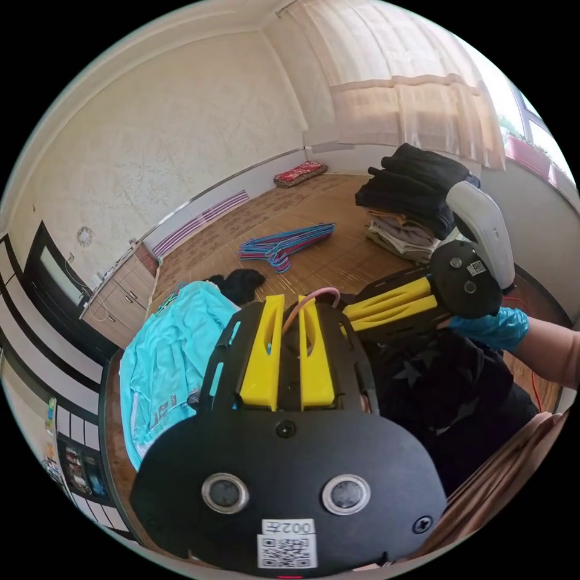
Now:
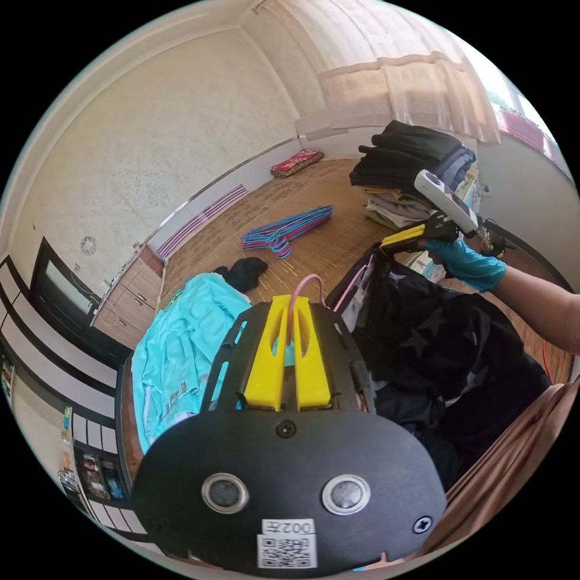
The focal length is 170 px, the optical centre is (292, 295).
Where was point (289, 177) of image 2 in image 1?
[291, 188]
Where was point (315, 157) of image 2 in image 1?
[319, 170]
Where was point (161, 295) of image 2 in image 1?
[153, 295]
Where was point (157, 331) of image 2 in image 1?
[147, 336]
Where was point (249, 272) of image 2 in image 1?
[245, 284]
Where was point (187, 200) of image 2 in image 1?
[188, 201]
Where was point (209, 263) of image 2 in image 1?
[204, 269]
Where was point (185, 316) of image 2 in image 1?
[177, 324]
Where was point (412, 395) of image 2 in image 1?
[403, 423]
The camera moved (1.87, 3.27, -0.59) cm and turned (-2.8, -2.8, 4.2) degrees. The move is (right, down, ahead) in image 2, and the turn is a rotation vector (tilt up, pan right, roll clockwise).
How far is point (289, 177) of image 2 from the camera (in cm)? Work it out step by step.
In image 1: (291, 188)
Lens distortion: too large to triangulate
Depth by eye ≈ 168.5 cm
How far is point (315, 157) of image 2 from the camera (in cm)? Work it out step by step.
In image 1: (319, 170)
Lens distortion: too large to triangulate
Depth by eye ≈ 169.4 cm
